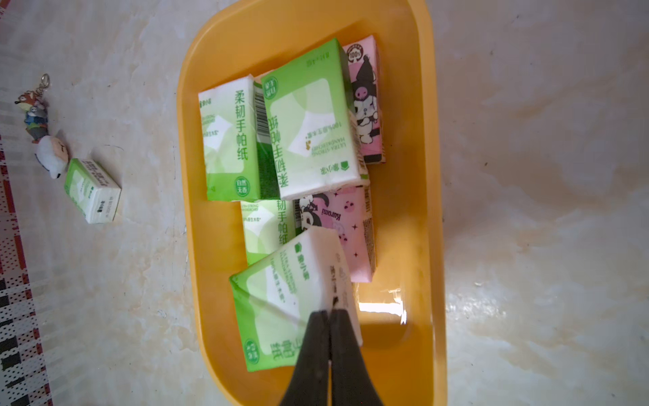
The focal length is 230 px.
teleop here, will the top green packet at pixel (307,88) fit between the pads at 12 centimetres open?
(1) No
(2) Yes
2
How far does the small white plush at pixel (57,161) sit from the pink packet at pixel (361,51)?
(1) 29 centimetres
(2) 47 centimetres
2
Work out how far the pink packet at pixel (361,51) is from the camera's viewpoint.
(1) 15 centimetres
(2) 23 centimetres
1
